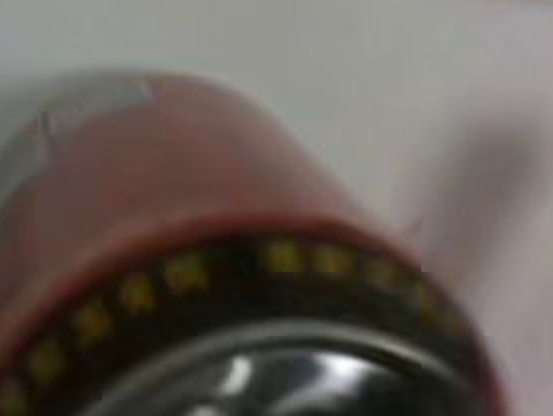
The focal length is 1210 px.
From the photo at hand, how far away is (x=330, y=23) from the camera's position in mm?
213

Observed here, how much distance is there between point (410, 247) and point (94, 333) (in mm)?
120

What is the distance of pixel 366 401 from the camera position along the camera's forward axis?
0.376 feet

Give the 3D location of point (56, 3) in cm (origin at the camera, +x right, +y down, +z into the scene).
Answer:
(-3.7, -3.4, 20.1)

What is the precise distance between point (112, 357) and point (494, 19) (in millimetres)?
131

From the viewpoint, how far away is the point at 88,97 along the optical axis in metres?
0.20

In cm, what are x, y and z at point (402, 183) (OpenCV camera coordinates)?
(2.4, -0.5, 22.6)

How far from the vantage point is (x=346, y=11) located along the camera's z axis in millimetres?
213

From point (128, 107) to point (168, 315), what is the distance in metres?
0.07

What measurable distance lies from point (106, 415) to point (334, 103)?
0.12 m

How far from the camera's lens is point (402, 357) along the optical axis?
0.12 metres

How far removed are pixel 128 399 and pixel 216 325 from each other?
0.033 ft

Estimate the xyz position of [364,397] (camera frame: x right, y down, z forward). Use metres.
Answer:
(0.008, 0.018, 0.114)

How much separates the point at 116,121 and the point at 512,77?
3.34 inches

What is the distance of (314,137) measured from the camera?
0.22 m

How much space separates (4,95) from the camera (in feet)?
0.67

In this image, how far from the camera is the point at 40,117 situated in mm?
199

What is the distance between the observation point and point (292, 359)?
11.2 cm
